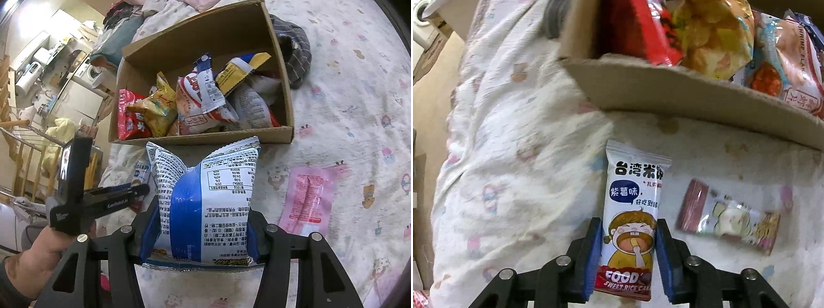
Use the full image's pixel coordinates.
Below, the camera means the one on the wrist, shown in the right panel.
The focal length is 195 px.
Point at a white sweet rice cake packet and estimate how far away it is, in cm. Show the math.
Position in the image: (632, 218)
Endpoints: (602, 217), (656, 225)
Span in pixels = sqrt((656 - 602)^2 + (225 - 217)^2) = 55 px
Actual span: about 3.1 cm
Distance = focal length * actual span / span in pixels = 195 * 3.1 / 55 = 11.0 cm
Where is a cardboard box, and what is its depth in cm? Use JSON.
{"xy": [689, 96], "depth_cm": 8.2}
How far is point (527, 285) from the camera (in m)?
0.061
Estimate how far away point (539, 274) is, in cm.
6.3
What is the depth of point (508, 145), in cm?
13.2
